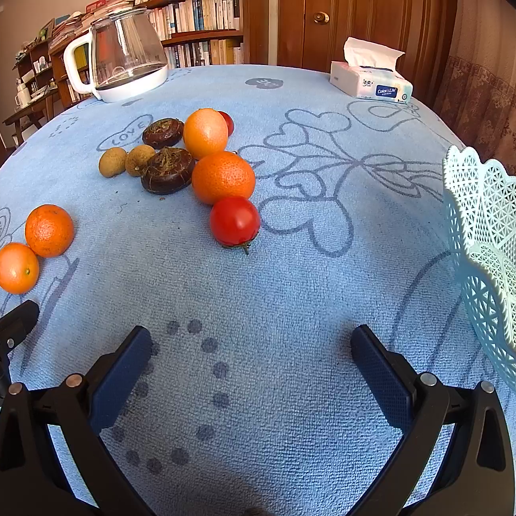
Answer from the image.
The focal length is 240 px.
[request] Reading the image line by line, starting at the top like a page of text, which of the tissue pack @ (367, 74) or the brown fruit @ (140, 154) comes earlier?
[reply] the tissue pack
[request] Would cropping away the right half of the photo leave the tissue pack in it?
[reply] no
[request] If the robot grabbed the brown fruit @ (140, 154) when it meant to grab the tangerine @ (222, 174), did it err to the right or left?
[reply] left
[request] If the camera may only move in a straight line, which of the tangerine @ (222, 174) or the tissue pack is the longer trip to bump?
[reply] the tissue pack
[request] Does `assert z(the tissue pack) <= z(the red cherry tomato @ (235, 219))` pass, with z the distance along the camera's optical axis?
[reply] no
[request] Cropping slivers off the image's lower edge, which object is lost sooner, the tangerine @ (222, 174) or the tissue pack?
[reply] the tangerine
